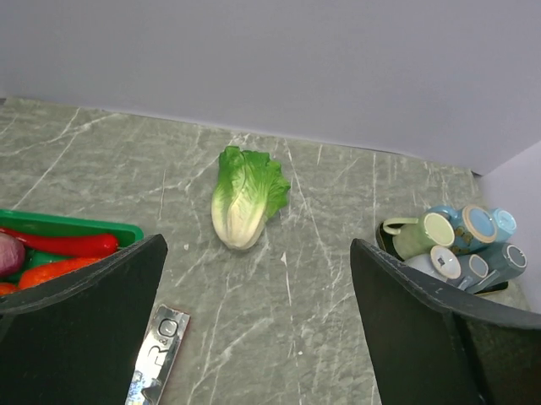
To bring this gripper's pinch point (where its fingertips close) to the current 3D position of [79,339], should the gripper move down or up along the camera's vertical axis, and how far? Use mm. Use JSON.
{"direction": "down", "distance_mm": 17}

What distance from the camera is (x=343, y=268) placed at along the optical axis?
2.106 feet

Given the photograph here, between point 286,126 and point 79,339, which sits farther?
point 286,126

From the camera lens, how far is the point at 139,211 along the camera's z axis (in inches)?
22.19

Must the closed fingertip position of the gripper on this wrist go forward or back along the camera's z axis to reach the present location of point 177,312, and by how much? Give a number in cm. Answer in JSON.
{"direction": "forward", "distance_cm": 32.3}

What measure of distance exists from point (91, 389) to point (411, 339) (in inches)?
3.46

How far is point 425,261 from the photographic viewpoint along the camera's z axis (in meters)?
0.607

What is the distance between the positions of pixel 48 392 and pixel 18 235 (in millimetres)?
489

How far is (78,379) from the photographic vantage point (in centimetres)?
8.4

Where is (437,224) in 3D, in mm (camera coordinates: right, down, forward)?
(332, 40, 649)

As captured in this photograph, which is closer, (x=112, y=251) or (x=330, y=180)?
(x=112, y=251)

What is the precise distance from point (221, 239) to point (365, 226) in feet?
1.040

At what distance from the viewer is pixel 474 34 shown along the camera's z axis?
21.53 inches

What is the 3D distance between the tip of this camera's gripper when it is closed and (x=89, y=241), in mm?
409

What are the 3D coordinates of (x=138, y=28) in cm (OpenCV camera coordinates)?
(-19.8, -26.6, 49.4)

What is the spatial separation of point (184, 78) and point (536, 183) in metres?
0.860

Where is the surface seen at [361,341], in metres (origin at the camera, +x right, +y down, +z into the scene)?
(0.163, 0.243, 0.583)

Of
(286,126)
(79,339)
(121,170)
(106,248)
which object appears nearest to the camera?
(79,339)

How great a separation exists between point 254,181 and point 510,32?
49.7 centimetres

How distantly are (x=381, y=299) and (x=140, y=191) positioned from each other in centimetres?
54.5

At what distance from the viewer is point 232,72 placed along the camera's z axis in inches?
23.19

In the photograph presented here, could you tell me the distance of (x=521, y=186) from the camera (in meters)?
0.843

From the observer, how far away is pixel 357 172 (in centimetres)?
77.8

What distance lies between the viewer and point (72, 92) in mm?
593

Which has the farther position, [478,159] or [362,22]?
[478,159]

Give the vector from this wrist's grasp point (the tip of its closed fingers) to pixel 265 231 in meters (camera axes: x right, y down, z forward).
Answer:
(-0.002, 0.033, 0.475)

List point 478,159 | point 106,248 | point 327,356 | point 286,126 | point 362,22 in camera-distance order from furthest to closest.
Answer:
point 478,159 → point 286,126 → point 327,356 → point 362,22 → point 106,248
